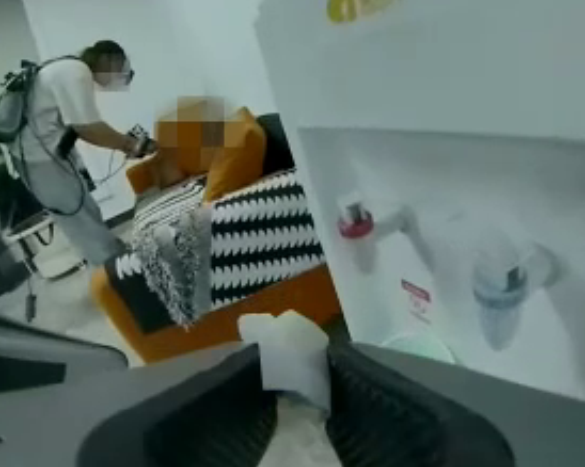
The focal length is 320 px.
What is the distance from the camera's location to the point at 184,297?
23.88 inches

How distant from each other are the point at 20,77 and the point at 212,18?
0.853m

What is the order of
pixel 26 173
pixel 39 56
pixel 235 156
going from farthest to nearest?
pixel 39 56 → pixel 26 173 → pixel 235 156

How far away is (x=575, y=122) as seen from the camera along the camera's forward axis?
0.075m

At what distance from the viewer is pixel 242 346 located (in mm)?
104

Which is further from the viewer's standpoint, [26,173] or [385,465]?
[26,173]

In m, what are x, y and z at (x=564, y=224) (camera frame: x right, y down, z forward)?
(0.121, 0.000, 0.117)

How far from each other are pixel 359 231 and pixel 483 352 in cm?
13.4

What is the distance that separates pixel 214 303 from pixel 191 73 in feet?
5.570

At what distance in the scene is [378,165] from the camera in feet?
0.721

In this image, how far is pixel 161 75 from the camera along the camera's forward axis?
2184 millimetres

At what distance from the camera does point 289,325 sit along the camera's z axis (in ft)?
0.359

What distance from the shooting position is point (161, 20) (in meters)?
1.912

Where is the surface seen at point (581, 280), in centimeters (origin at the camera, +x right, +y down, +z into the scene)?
(13.5, 2.8, 12.2)

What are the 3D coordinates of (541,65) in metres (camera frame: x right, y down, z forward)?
(0.077, -0.050, 0.075)

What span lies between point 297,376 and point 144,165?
2.016 meters

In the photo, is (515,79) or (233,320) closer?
(515,79)

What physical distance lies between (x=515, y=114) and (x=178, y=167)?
1897 mm

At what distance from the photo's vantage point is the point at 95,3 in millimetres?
1909

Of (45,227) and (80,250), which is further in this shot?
(45,227)

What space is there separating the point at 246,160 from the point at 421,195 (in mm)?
635

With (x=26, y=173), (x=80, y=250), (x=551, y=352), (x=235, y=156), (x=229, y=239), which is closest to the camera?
(x=551, y=352)

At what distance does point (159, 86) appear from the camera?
86.29 inches
